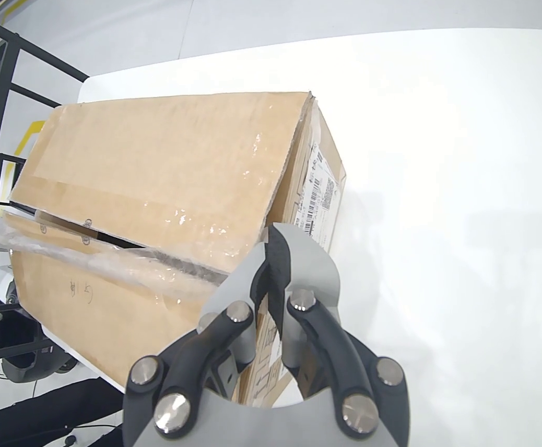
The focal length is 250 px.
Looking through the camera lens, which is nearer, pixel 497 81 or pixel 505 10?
pixel 497 81

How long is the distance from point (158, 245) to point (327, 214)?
0.470 ft

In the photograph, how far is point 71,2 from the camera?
182.6 centimetres

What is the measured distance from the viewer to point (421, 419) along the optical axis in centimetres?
24.0

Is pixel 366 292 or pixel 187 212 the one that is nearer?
pixel 187 212

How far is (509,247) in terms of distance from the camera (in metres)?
0.225

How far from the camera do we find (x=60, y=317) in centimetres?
22.8

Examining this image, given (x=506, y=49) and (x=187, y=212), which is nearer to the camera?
(x=187, y=212)

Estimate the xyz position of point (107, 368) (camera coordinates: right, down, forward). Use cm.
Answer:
(-13.5, 12.0, 20.2)

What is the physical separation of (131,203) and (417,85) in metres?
0.316

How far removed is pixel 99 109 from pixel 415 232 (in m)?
0.341

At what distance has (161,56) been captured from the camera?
131.7cm

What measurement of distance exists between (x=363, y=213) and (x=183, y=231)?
208mm

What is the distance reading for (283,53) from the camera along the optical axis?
0.349 m

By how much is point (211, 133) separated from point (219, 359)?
144 millimetres

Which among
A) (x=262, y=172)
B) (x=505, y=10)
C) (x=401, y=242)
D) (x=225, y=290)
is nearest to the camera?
(x=225, y=290)

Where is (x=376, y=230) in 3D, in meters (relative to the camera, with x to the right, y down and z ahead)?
(0.118, 0.010, 0.279)

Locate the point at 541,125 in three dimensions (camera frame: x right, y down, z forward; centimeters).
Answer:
(26.7, -9.7, 22.1)

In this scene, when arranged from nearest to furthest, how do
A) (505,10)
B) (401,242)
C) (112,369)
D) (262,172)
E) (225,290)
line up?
(225,290), (262,172), (112,369), (401,242), (505,10)

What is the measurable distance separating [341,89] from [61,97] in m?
2.140

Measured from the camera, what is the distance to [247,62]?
37.5 centimetres

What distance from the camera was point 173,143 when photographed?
0.606 ft

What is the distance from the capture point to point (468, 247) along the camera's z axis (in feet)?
0.788
